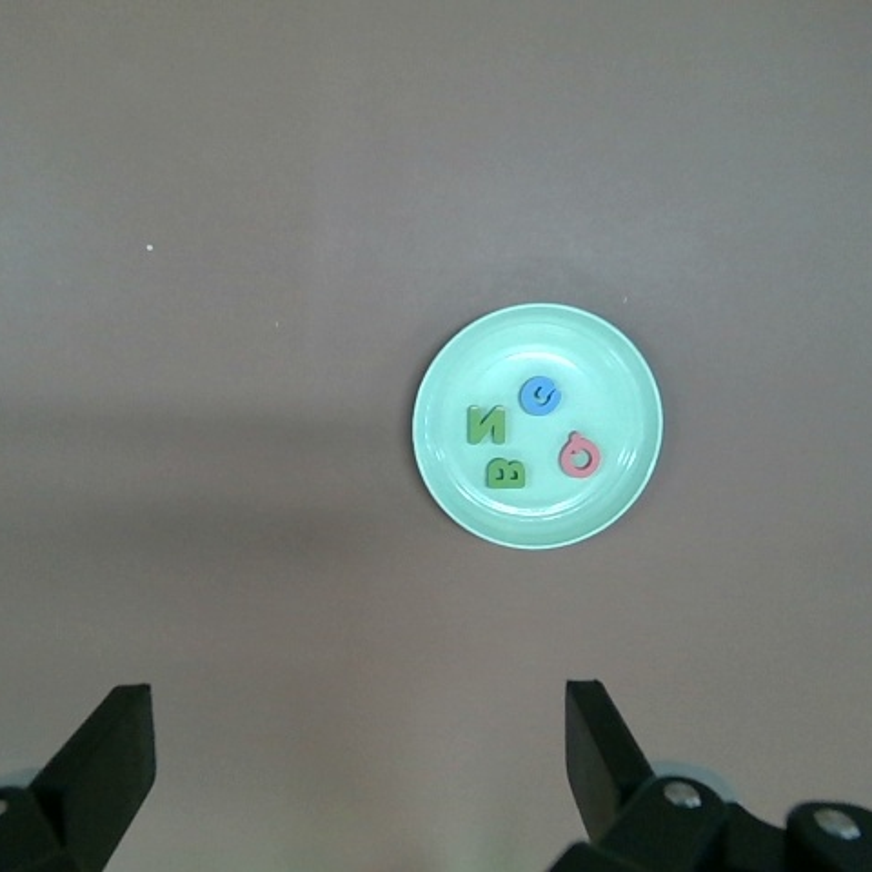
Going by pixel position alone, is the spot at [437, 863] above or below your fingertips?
Below
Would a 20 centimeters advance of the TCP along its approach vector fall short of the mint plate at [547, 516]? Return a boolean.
True
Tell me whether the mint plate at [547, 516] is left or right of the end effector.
right
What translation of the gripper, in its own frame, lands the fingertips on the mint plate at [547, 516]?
Right by 13.3 centimeters, down by 5.4 centimeters, forward by 41.8 centimeters
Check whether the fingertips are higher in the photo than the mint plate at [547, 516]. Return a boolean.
False
